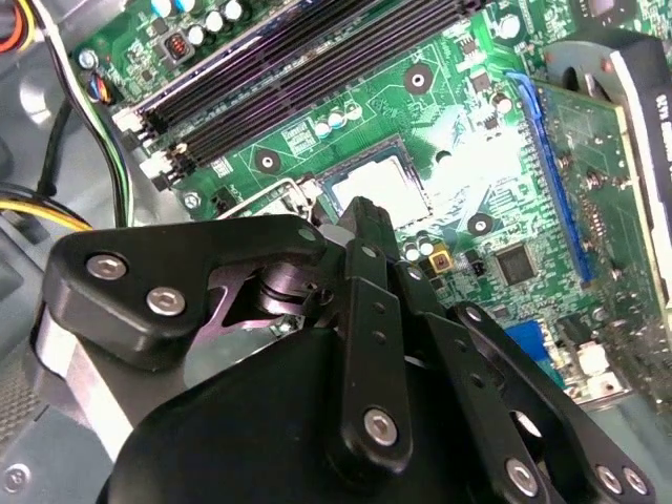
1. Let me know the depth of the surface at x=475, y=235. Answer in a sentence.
The depth is 20.5 centimetres.
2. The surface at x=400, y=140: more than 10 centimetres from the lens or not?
yes
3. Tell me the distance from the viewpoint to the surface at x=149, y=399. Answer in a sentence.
Its depth is about 6.7 centimetres.
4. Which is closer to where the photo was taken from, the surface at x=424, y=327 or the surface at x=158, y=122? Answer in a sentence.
The surface at x=424, y=327 is the nearer one.
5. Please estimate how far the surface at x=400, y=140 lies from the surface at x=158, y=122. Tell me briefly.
About 10.5 centimetres, straight-line.
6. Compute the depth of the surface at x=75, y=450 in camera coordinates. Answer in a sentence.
It's about 11.9 centimetres away.
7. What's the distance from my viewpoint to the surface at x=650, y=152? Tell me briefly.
11.2 centimetres or so.
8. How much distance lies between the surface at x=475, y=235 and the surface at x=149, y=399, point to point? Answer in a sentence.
My estimate is 17.3 centimetres.
